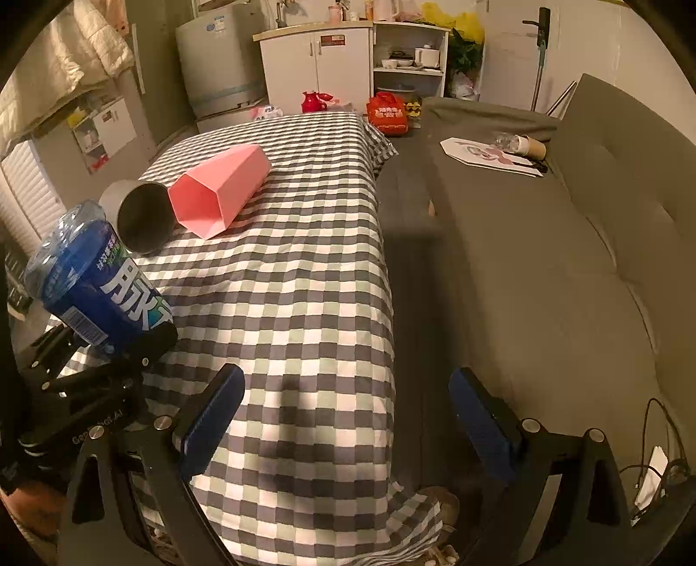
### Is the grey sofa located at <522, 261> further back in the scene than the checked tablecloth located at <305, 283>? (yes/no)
Yes

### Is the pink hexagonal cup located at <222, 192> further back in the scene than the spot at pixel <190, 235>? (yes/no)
No

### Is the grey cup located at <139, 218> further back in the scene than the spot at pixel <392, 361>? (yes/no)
Yes

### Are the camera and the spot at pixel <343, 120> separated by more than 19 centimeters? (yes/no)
Yes

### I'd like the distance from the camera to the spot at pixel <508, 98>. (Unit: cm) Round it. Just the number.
106

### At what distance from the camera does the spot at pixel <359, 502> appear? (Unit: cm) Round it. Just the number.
10

